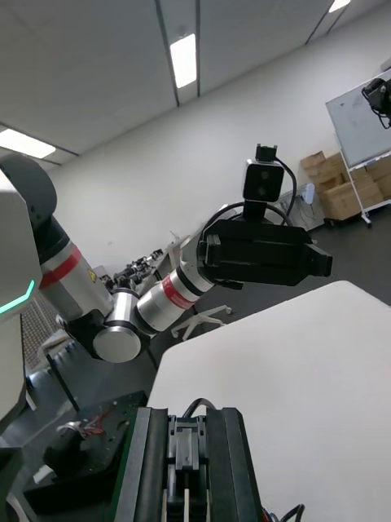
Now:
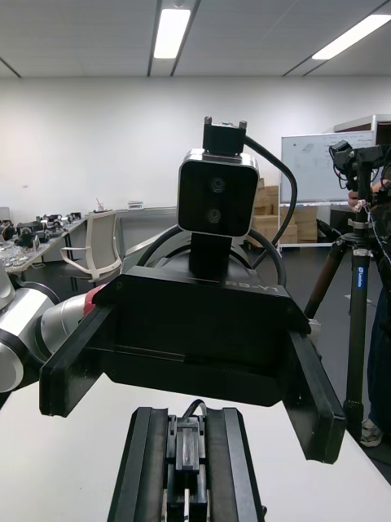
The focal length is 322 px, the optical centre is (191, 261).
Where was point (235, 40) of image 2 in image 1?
[245, 36]
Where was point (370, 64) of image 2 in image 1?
out of view
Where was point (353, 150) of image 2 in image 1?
[384, 84]
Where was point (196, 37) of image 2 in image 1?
[208, 53]
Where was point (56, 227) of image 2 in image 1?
[145, 268]
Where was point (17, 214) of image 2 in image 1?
[111, 268]
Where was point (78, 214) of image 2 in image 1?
[160, 251]
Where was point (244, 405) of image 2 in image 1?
[352, 360]
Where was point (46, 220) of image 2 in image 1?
[135, 265]
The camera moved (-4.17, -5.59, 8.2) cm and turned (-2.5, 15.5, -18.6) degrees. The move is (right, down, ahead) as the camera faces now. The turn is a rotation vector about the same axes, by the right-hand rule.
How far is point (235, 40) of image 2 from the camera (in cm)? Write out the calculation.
Same point in image 1: (245, 36)
Lens distortion: small
With the camera's turn undone = (245, 36) rotated by (2.5, -15.5, 18.6) degrees = (230, 39)
Parallax in x = 230 - 235 = -5 px, too small to triangulate
Depth ≈ 375.0 cm
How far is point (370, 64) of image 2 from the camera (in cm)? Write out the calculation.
Same point in image 1: out of view, so can't triangulate
Depth ≈ 469.3 cm
